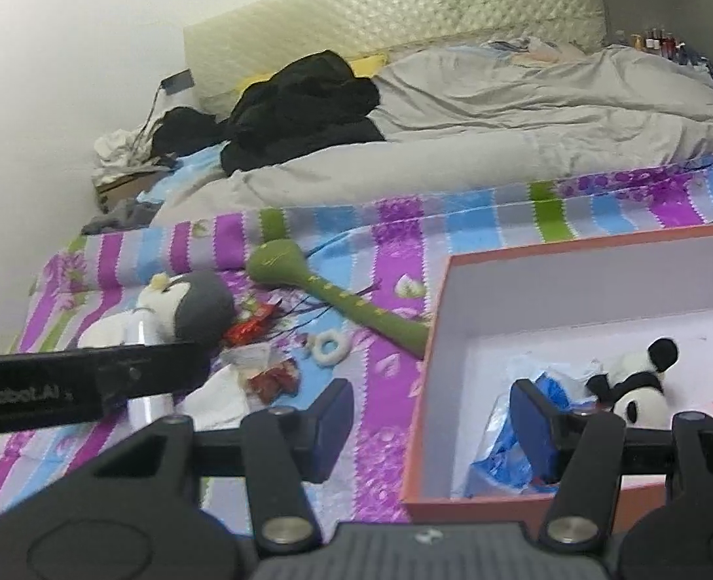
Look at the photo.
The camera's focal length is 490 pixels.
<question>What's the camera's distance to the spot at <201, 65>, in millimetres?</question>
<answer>About 1977 mm</answer>
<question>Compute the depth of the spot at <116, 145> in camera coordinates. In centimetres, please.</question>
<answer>About 185.5 cm</answer>
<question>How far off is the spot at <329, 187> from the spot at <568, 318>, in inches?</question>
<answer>About 19.8 in</answer>
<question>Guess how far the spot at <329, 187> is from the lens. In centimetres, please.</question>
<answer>About 86.5 cm</answer>
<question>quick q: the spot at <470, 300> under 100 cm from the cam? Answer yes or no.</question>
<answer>Yes</answer>
